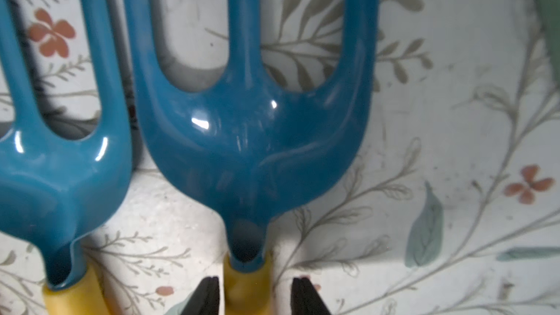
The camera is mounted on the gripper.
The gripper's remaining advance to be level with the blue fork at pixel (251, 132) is 1.4 cm.
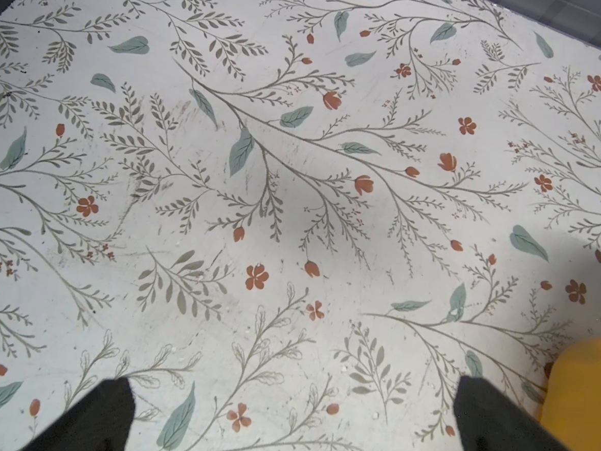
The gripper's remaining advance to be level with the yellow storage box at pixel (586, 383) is 6.5 cm.
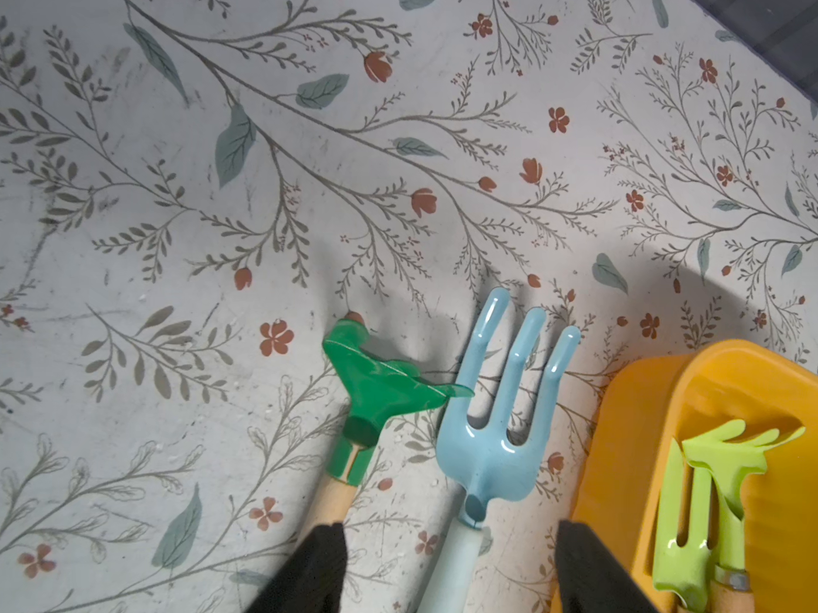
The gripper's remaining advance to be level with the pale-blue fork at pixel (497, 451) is 10.4 cm.
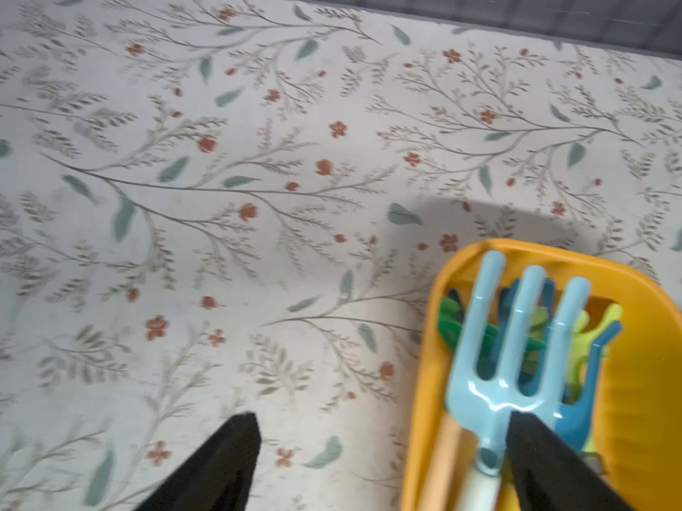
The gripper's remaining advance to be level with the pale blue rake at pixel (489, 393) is 7.2 cm.
